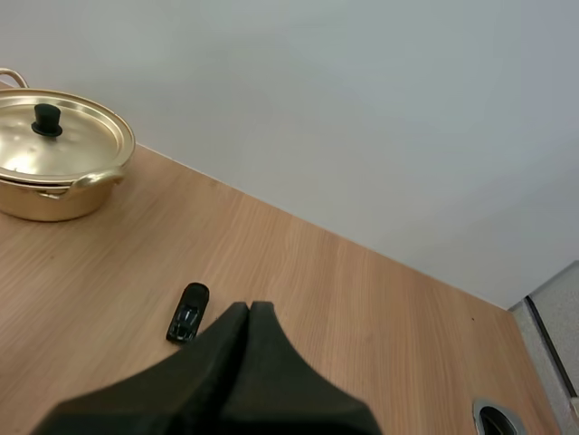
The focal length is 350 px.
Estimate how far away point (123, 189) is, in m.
0.459
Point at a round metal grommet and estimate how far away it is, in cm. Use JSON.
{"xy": [493, 420], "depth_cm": 42.4}
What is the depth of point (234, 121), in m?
0.485
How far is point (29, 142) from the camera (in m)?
0.352
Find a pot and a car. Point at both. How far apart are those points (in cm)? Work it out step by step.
Pot: pixel (54, 194), depth ≈ 34.3 cm
Car: pixel (188, 313), depth ≈ 35.2 cm
Gap in the image plane ≈ 17.7 cm
Depth gap = 35.2 − 34.3 = 0.9 cm
Straight-line distance = √(gap in the image plane² + depth gap²) = √(17.7² + 0.9²) = 17.7 cm
